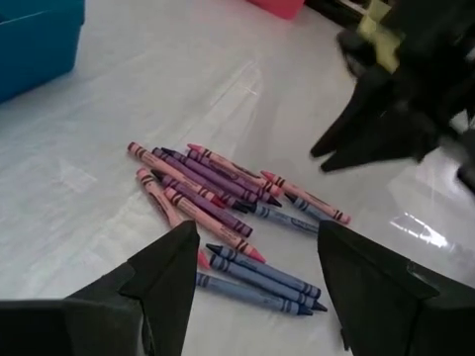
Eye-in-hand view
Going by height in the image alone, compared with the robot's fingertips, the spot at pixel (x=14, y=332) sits lower.
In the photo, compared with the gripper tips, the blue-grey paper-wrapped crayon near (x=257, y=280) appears lower.
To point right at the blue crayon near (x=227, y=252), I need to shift 1.1 centimeters to the left and 6.6 centimeters down.
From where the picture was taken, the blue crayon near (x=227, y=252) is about 22.1 centimeters away.
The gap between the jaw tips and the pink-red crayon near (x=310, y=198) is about 19.0 centimeters.
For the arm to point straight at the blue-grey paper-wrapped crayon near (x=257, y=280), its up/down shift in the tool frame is 8.3 centimeters down.
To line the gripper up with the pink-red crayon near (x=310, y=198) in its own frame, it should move 6.3 centimeters to the right and 5.7 centimeters down.
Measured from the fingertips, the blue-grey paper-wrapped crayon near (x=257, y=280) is 12.0 centimeters away.
